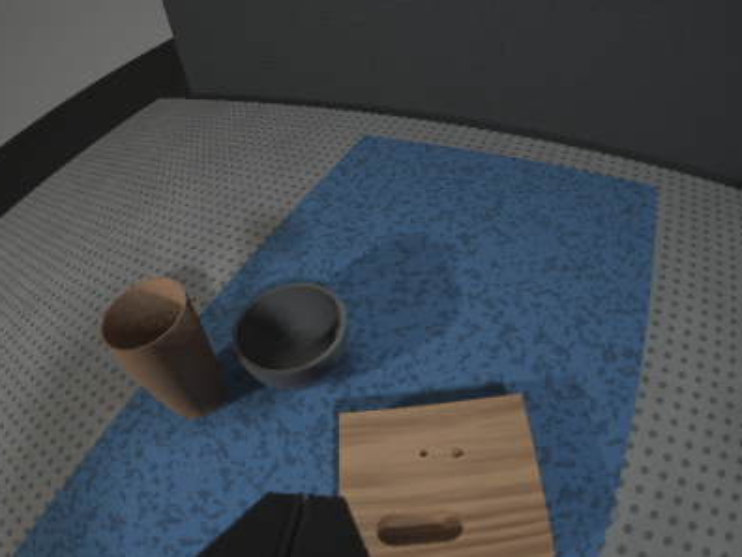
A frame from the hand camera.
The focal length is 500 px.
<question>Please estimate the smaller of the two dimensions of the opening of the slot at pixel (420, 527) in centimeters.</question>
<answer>2.0</answer>
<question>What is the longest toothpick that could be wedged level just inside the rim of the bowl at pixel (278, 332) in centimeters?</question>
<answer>7.4</answer>
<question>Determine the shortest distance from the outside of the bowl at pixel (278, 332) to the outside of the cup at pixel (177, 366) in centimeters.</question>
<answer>1.6</answer>
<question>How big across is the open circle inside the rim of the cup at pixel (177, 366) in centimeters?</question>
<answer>5.9</answer>
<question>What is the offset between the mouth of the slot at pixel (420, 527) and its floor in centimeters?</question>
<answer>1.6</answer>
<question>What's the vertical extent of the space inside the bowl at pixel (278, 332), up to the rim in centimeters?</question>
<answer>3.6</answer>
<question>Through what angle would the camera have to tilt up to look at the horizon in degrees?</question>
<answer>44</answer>
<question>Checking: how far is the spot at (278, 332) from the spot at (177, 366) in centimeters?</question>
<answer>9.7</answer>
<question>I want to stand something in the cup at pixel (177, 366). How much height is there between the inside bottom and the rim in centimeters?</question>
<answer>9.2</answer>
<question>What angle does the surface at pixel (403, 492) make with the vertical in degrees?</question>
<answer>90</answer>
